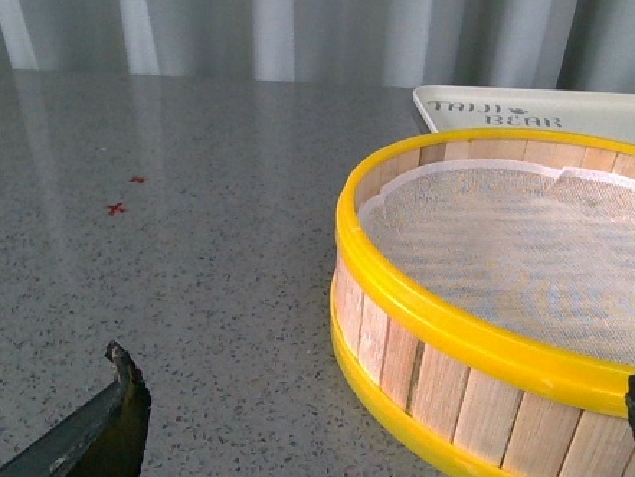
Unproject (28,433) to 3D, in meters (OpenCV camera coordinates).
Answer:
(-0.112, 0.075, 0.220)

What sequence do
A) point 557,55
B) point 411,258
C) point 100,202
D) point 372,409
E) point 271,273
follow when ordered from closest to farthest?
point 372,409 → point 411,258 → point 271,273 → point 100,202 → point 557,55

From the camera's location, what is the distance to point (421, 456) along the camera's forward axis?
213 mm

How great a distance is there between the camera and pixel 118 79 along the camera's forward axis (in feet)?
2.217

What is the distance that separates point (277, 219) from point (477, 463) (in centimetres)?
22.4

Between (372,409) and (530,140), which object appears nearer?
(372,409)

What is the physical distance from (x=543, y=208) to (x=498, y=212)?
0.030m

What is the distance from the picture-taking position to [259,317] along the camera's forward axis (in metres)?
0.289

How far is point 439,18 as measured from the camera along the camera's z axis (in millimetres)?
657

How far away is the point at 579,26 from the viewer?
2.270 feet

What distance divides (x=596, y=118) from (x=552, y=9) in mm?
134

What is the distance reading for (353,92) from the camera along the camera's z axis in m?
0.671

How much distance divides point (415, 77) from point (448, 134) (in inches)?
15.07

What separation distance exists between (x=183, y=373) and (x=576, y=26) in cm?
65.5

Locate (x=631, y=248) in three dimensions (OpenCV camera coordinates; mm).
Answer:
(170, 5, 305)

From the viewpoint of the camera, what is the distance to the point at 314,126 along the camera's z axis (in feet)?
1.832

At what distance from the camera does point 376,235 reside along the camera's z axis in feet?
0.951

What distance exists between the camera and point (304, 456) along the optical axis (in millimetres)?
214

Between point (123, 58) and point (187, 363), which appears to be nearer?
point (187, 363)

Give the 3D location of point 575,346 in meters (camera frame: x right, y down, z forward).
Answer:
(0.107, 0.045, 0.233)

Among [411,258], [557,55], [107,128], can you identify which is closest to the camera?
[411,258]

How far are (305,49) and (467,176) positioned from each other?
39.3cm

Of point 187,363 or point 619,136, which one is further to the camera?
point 619,136
